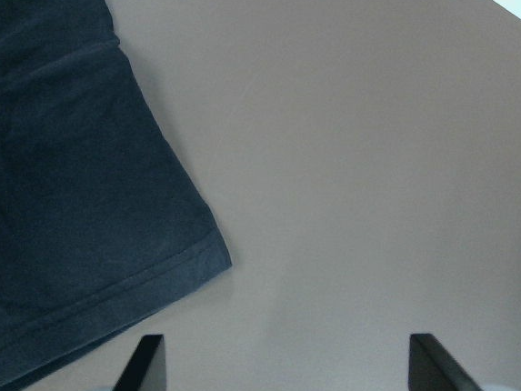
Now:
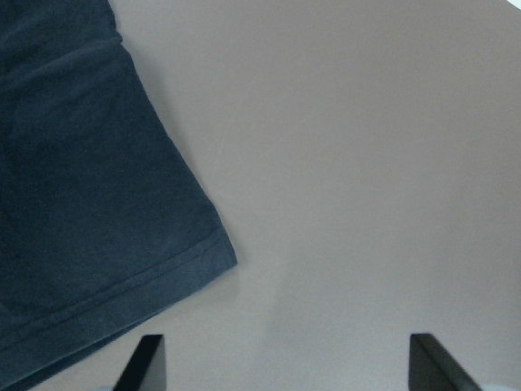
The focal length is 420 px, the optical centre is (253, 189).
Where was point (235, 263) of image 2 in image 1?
[230, 264]
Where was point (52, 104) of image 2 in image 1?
[49, 105]
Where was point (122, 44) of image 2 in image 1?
[119, 46]
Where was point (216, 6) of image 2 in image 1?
[213, 9]
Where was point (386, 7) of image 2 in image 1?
[382, 11]
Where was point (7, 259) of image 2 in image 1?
[4, 260]
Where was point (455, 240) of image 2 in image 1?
[449, 243]
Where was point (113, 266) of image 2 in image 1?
[108, 267]
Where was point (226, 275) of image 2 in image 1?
[221, 276]
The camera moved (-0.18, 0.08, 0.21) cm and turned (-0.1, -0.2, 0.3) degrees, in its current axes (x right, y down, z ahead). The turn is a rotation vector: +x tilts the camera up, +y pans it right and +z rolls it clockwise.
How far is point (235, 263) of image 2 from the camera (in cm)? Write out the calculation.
Same point in image 1: (230, 264)
Lens distortion: small
Without the rotation = (230, 264) rotated by (0.1, 0.2, -0.3) degrees = (232, 263)
Disparity in x = 232 - 235 = -3 px, too small to triangulate
Depth by eye ~ 25.0 cm
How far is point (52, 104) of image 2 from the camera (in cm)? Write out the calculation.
Same point in image 1: (49, 105)
Lens distortion: small
Without the rotation = (49, 105) rotated by (0.1, 0.2, -0.3) degrees = (50, 105)
Disparity in x = 50 - 52 = -2 px, too small to triangulate
Depth by eye ~ 26.6 cm
